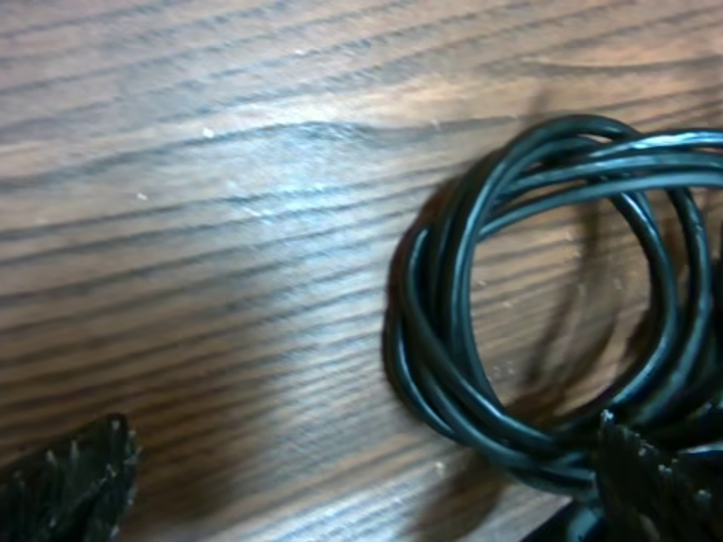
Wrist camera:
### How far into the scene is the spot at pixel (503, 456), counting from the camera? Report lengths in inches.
4.4in

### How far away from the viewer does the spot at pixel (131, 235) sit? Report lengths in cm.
10.2cm

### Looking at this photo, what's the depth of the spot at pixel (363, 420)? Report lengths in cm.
11.4cm

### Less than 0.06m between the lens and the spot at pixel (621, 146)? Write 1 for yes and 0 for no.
0

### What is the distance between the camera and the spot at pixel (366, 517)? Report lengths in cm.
11.3cm

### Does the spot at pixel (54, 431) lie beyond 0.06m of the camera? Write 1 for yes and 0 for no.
1

